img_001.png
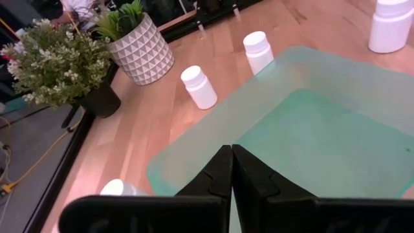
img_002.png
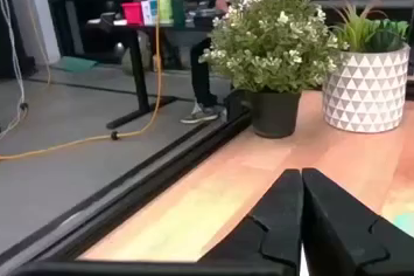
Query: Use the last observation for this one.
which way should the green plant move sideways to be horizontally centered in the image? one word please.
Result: left
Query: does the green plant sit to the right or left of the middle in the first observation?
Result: left
